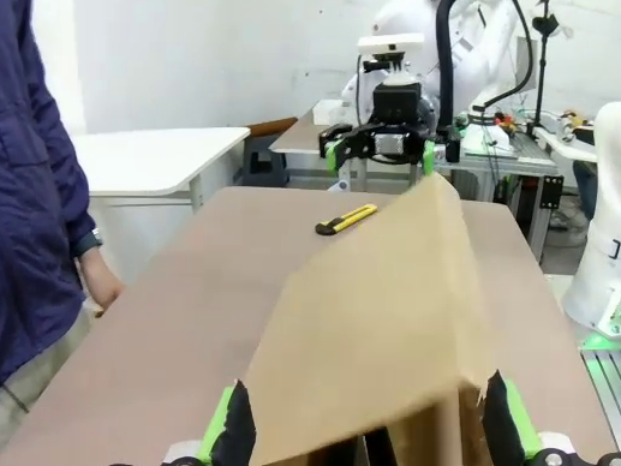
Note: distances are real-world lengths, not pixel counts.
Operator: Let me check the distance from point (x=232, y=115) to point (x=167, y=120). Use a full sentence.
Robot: The 3D distance between point (x=232, y=115) and point (x=167, y=120) comes to 3.2 feet.
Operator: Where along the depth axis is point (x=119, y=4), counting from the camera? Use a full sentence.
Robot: The distance from the camera to point (x=119, y=4) is 5.5 feet.
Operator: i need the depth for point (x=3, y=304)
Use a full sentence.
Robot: From the viewpoint of this photo, point (x=3, y=304) is 1.4 feet away.
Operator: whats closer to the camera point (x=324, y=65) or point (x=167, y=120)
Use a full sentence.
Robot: Between point (x=324, y=65) and point (x=167, y=120), the lens is nearest to point (x=167, y=120).
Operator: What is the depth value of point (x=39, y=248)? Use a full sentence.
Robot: From the lens, point (x=39, y=248) is about 1.5 feet away.
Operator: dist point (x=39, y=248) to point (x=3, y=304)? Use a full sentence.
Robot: The 3D distance between point (x=39, y=248) and point (x=3, y=304) comes to 0.3 feet.
